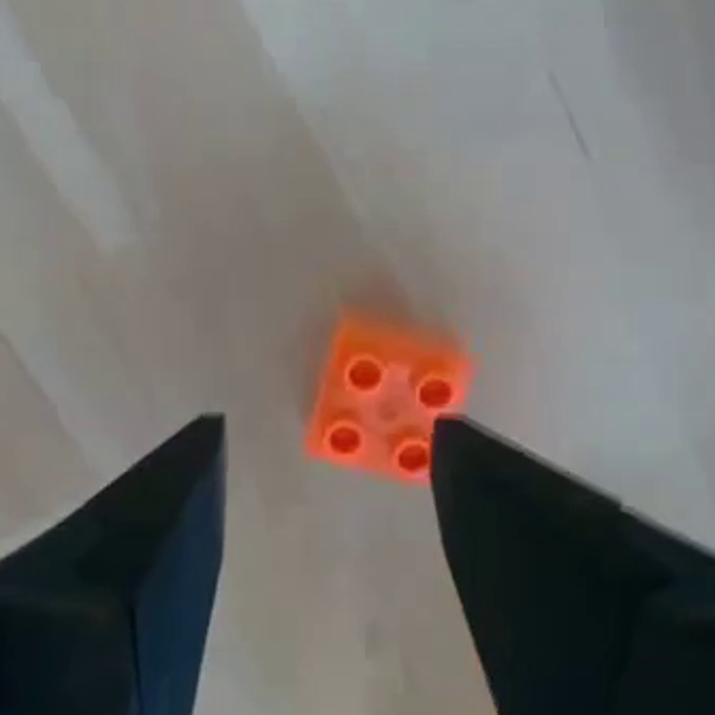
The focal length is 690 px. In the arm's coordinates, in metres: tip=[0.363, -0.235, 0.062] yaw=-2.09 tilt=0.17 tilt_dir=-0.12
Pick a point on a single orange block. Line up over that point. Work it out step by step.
Single orange block: at (387, 400)
Where the gripper would land: (319, 369)
Gap right in the picture ≈ 0.016 m
Gap up in the picture ≈ -0.007 m
Picture right, in the arm's axes = (cos(yaw), sin(yaw)) = (cos(-2.09), sin(-2.09)) = (-0.496, -0.868)
Picture up, in the arm's axes = (-sin(yaw), cos(yaw)) = (0.868, -0.496)
Move = gap right × picture right + gap up × picture up = 0.016 × (-0.496, -0.868) + (-0.007) × (0.868, -0.496) = (-0.014, -0.010) m
Target = tip + move = (0.363, -0.235) + (-0.014, -0.010) = (0.349, -0.245) m
Length of the move = √((-0.014)² + (-0.010)²) = 0.017 m
Already lined up (within 0.02 m)? 0.017 < 0.02, so yes
